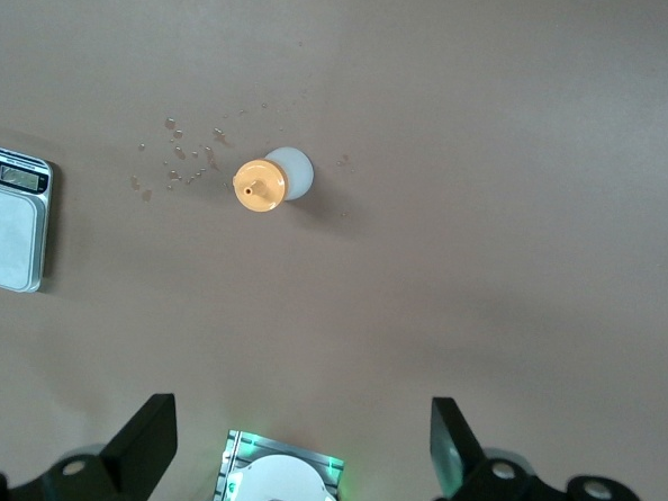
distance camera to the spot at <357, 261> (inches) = 24.6
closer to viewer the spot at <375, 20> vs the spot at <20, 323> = spot at <375, 20>
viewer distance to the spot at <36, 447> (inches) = 29.6
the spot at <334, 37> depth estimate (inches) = 21.7
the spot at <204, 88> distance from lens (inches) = 22.9
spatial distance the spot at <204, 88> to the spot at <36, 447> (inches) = 26.6
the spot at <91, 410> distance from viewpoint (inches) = 28.5
